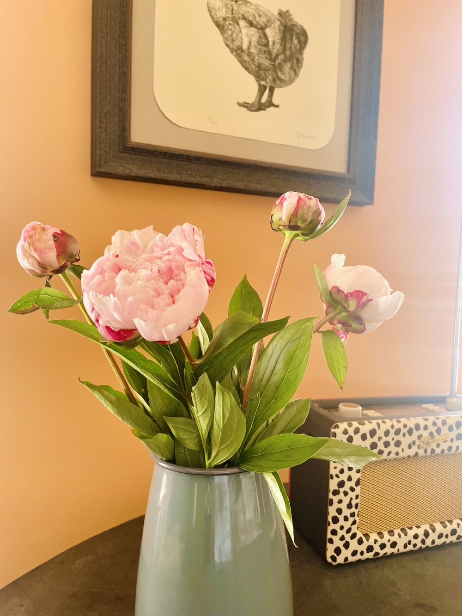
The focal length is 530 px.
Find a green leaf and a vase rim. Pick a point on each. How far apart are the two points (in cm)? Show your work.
Green leaf: at (125, 356), depth ≈ 50.9 cm
Vase rim: at (195, 470), depth ≈ 49.3 cm
Gap across the image ≈ 12.4 cm
Depth gap = 50.9 - 49.3 = 1.6 cm
Straight-line distance = √(gap across the image² + depth gap²) = √(12.4² + 1.6²) = 12.5 cm
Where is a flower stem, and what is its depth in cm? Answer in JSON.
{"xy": [265, 314], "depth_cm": 56.7}
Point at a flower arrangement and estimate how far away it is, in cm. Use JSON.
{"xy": [215, 362], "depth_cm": 51.4}
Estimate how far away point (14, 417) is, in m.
0.76
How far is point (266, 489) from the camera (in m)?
0.52
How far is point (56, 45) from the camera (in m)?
0.76
